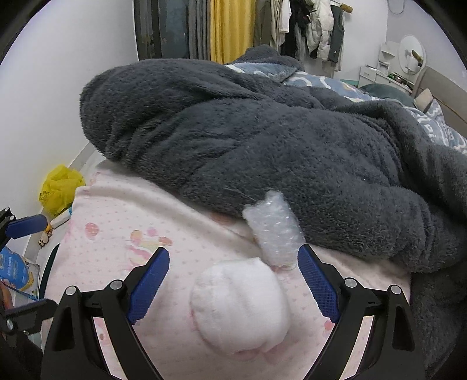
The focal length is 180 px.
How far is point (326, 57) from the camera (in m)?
1.184
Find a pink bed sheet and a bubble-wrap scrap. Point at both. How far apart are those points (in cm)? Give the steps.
Pink bed sheet: pixel (111, 233), depth ≈ 16.5 cm
Bubble-wrap scrap: pixel (274, 227), depth ≈ 13.3 cm
Gap in the image plane ≈ 17.0 cm
Depth gap = 16.5 - 13.3 = 3.2 cm
Straight-line distance = √(gap in the image plane² + depth gap²) = √(17.0² + 3.2²) = 17.3 cm
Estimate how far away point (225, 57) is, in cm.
135.8
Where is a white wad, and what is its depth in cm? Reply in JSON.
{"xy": [239, 303], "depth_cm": 10.3}
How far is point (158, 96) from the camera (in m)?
0.167
